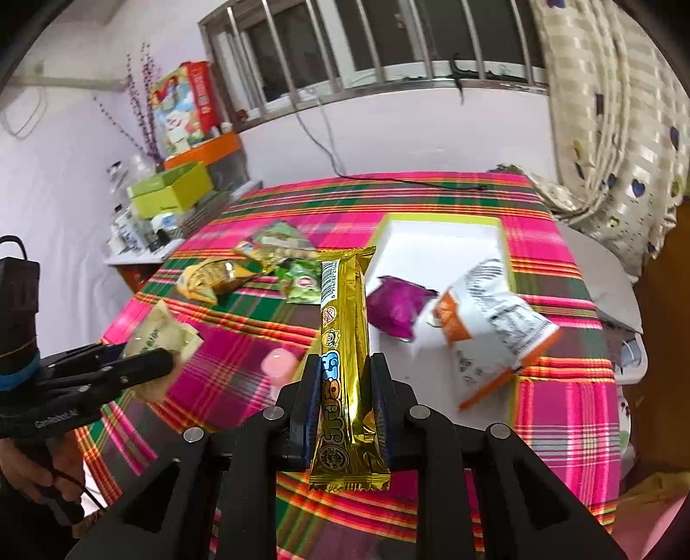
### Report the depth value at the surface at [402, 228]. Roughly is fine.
34 cm or so.

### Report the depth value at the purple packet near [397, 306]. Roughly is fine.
22 cm or so.

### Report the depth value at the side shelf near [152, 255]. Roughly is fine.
61 cm or so.

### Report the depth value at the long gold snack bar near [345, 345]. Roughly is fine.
11 cm or so.

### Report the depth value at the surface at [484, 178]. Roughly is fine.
46 cm or so.

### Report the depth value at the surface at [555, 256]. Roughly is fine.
25 cm or so.

